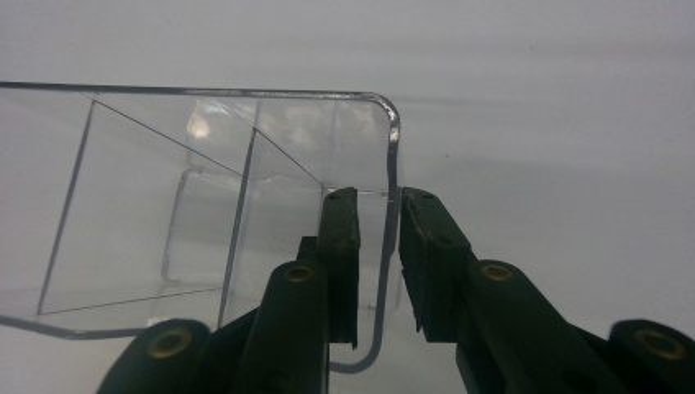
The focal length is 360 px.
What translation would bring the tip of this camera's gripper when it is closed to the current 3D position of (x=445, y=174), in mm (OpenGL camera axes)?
(37, 17, -54)

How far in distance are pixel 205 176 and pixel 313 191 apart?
0.202 ft

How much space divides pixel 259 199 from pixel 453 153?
98mm

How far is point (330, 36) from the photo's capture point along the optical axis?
0.19 metres

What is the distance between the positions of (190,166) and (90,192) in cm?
6.7

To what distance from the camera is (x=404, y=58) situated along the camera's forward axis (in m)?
0.18

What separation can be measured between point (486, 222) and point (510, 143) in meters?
0.04

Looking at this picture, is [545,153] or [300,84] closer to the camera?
[545,153]

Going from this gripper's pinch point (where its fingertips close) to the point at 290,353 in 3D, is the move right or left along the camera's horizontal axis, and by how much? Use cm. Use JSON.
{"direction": "left", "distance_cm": 1.7}

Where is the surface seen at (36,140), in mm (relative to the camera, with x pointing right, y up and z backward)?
(-196, 36, -224)

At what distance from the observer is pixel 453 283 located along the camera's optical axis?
3.01 inches

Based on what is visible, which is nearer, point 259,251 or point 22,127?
point 259,251

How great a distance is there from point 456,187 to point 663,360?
0.12 metres

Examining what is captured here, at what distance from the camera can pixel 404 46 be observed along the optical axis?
182 millimetres

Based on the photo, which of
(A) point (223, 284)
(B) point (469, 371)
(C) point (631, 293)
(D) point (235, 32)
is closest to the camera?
(B) point (469, 371)

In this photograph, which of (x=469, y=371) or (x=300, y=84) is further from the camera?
(x=300, y=84)

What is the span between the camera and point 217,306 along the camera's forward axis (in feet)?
0.59

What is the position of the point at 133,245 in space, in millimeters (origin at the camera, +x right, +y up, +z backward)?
(-118, -27, -195)

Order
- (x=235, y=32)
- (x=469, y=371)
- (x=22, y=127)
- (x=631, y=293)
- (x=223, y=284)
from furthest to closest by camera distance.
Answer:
(x=22, y=127), (x=235, y=32), (x=223, y=284), (x=631, y=293), (x=469, y=371)

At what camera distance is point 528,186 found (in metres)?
0.16

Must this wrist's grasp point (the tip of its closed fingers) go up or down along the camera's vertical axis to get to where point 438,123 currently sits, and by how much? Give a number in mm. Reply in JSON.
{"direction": "up", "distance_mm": 41}

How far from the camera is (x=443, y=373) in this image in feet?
0.50

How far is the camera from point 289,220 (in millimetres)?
179

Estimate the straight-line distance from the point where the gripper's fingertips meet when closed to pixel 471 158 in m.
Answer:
0.08

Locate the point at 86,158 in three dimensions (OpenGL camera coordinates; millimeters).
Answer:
(-157, 23, -213)

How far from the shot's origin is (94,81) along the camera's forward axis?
0.22 meters

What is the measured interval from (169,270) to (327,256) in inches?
5.73
